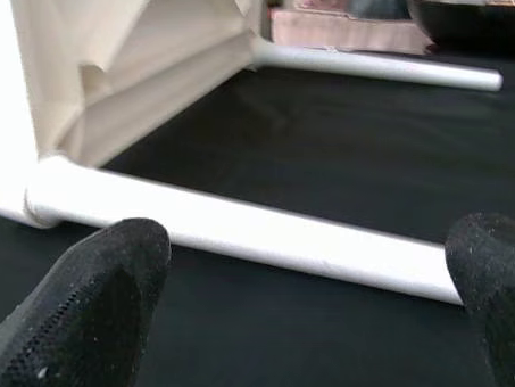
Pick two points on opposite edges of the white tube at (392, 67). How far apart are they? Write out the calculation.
Actual size: about 35.1 cm
Edge pixels: (254, 52), (501, 79)
Size in the image = sqrt((501 - 254)^2 + (79 - 52)^2) = 248 px
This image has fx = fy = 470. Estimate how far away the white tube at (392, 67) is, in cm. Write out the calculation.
Distance = focal length * actual size / size in the image = 470 * 35.1 / 248 = 66.5 cm
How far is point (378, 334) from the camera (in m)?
0.235
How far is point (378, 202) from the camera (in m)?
0.360
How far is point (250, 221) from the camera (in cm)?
24.9
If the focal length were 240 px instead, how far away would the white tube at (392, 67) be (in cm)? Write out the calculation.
Distance = focal length * actual size / size in the image = 240 * 35.1 / 248 = 34.0 cm
